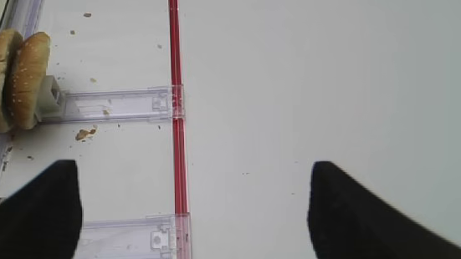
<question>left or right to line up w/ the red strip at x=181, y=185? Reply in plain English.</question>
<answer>In the photo, the red strip at x=181, y=185 is found to the left of the gripper.</answer>
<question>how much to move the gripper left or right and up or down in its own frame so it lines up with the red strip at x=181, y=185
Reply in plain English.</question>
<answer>In the end effector's frame, pointing the fingers straight at the red strip at x=181, y=185 calls for a shift of 1.1 centimeters left and 14.2 centimeters down.</answer>
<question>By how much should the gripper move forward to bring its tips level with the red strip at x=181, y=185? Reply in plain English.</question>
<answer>The forward offset of the red strip at x=181, y=185 from the gripper's fingertips along the approach axis is 19.6 centimeters.</answer>
